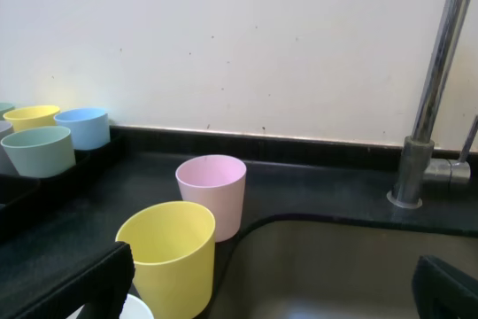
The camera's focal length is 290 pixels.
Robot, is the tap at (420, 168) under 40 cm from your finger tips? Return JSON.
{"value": true}

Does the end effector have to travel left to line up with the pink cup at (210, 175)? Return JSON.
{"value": true}

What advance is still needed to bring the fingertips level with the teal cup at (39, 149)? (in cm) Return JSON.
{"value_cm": 25.1}

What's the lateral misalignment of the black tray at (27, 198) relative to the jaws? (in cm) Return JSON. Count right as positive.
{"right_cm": -29.3}

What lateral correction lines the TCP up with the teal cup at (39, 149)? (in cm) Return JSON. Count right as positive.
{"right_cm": -29.9}

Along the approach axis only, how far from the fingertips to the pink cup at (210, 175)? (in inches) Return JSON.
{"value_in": 8.7}

